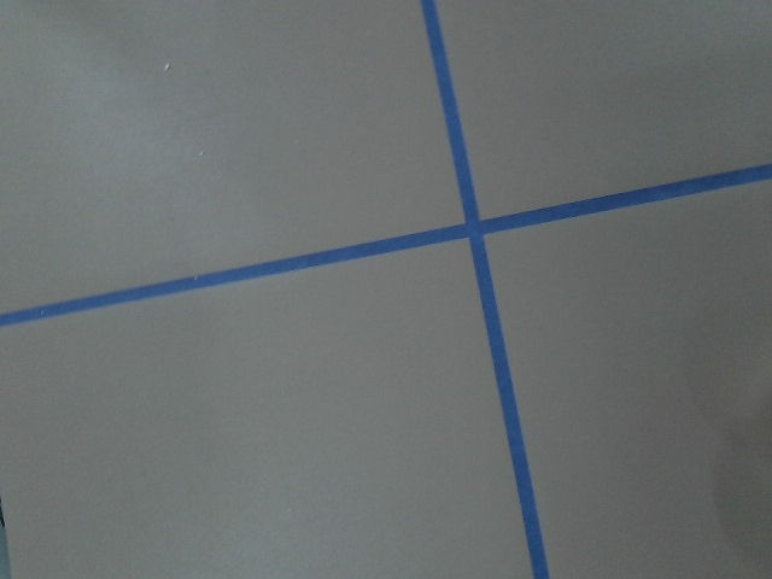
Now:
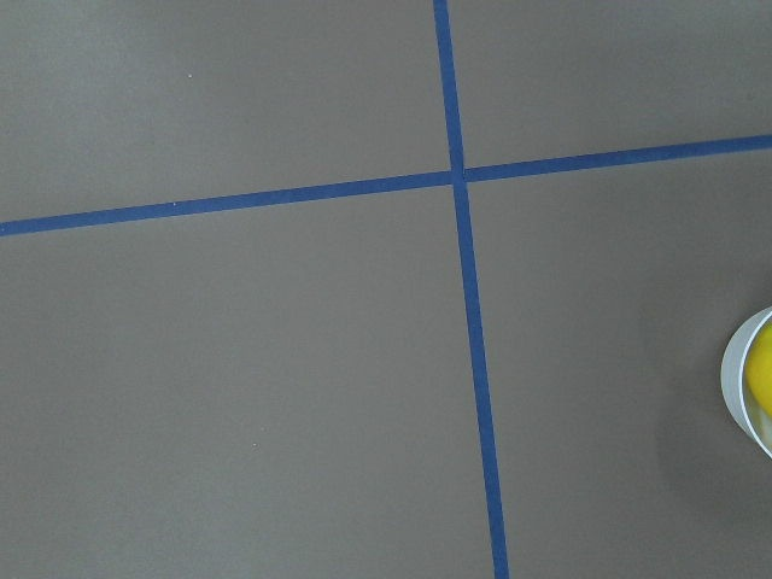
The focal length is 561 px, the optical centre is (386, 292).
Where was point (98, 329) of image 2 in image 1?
[132, 407]
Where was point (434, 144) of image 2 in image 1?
[447, 197]
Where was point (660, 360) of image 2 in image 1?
[710, 409]
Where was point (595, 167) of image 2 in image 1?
[620, 206]
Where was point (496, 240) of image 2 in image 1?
[519, 292]
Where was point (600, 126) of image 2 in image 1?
[622, 162]
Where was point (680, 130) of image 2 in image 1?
[712, 159]
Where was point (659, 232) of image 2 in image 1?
[697, 270]
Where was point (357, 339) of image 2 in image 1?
[383, 404]
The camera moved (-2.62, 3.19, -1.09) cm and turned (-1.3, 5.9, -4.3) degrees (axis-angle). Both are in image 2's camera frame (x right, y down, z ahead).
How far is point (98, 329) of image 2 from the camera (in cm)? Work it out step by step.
In image 1: (132, 407)
Lens distortion: small
Corrected for the turn = (132, 407) rotated by (1.3, -5.9, 4.3) degrees = (52, 377)
Parallax in y = 377 - 329 = 48 px
Pixels from centre = 377 - 292 = 85 px
Depth = (focal length × move down - pixels from centre × move ahead) / parallax = (561 × 3.19 - 85 × (-1.09)) / 48 = (1789.59 - (-92.65)) / 48 = 1882.24 / 48 = 39.2 cm
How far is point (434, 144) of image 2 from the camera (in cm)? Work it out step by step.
In image 1: (447, 197)
Lens distortion: small
Corrected for the turn = (447, 197) rotated by (1.3, -5.9, 4.3) degrees = (397, 187)
Parallax in y = 187 - 144 = 43 px
Pixels from centre = 187 - 292 = -105 px
Depth = (focal length × move down - pixels from centre × move ahead) / parallax = (561 × 3.19 - (-105) × (-1.09)) / 43 = (1789.59 - 114.45) / 43 = 1675.14 / 43 = 39.0 cm
